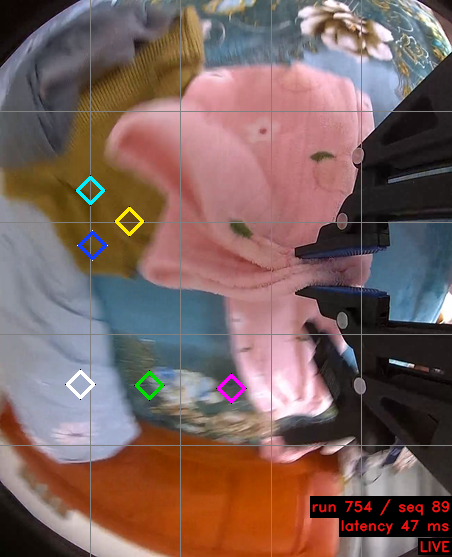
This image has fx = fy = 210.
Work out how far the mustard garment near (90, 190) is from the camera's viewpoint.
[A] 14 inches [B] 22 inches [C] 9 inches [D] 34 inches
C
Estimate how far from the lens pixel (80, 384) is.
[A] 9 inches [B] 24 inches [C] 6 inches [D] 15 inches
D
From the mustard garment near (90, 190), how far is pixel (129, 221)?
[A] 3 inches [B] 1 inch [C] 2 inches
A
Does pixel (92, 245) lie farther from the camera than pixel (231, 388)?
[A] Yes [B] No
B
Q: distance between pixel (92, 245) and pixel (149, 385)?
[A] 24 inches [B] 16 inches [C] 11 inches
B
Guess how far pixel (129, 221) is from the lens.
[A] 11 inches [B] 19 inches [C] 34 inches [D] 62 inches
A
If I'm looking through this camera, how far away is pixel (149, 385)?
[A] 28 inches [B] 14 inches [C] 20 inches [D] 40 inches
C
